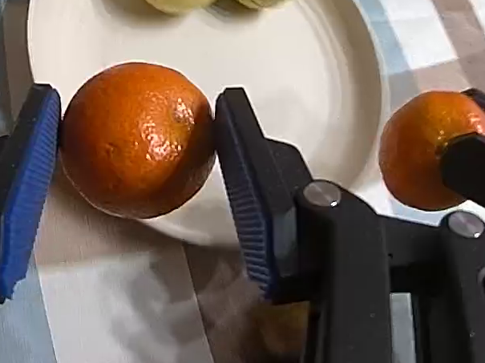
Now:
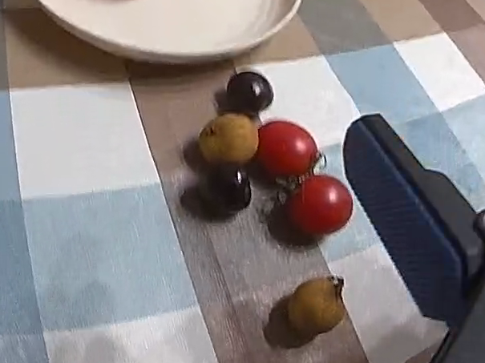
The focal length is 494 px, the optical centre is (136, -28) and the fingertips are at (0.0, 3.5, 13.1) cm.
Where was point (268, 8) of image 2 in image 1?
[340, 119]
